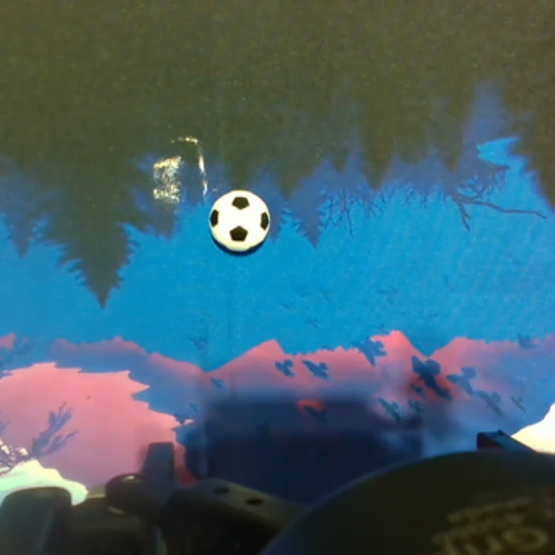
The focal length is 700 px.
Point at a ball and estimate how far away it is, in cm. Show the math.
Position in the image: (239, 213)
Edges: (239, 190), (239, 252)
Apparent size = 252 - 190 = 62 px
Actual size ≈ 3.5 cm
Distance from the camera = focal length · actual size / apparent size = 700 · 3.5 / 62 = 39.5 cm
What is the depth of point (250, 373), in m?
0.43
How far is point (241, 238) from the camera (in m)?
0.40
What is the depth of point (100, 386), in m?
0.43
